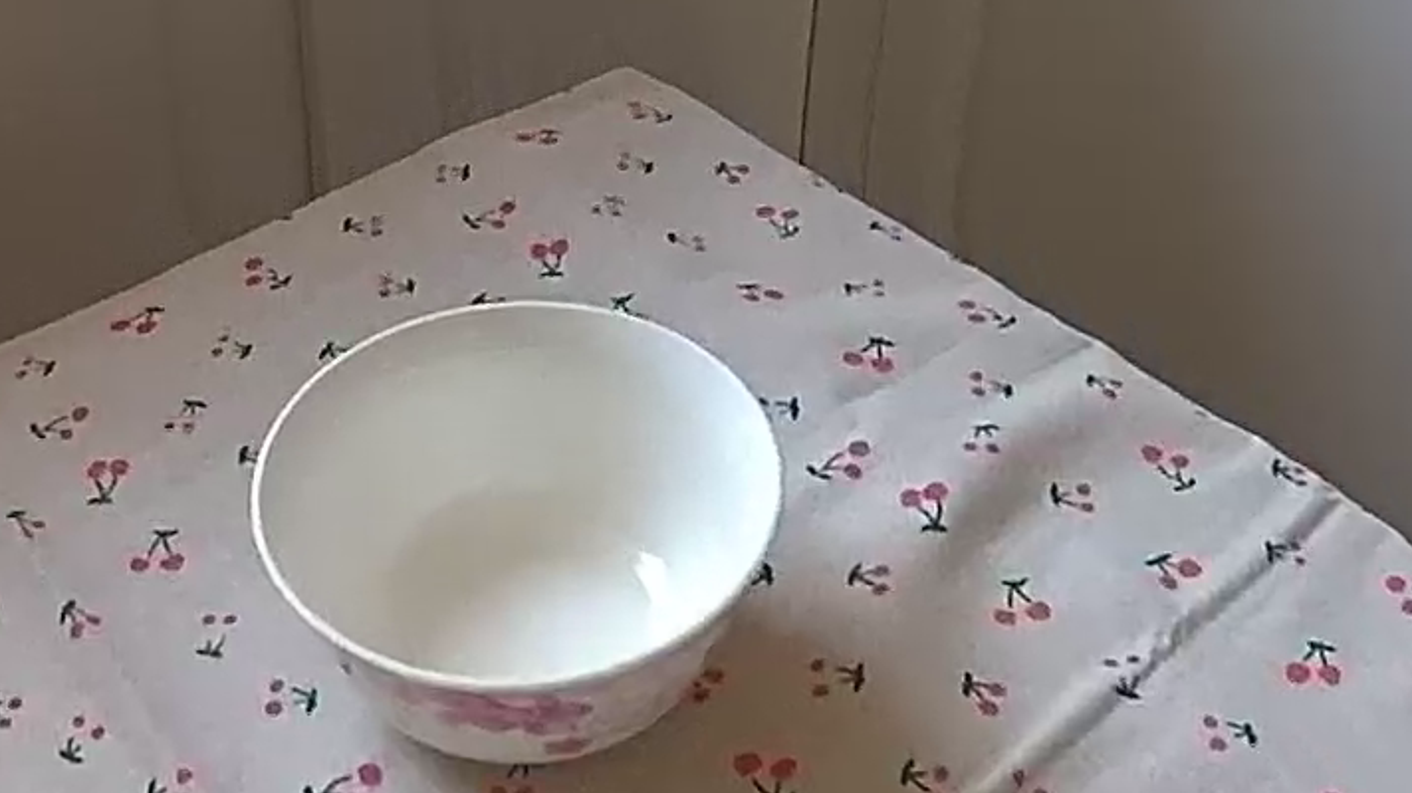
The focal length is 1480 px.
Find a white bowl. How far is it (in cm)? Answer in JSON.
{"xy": [524, 510], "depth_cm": 34.1}
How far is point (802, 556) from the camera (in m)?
0.353
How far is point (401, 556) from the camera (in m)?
0.322
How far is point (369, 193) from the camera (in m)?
0.440
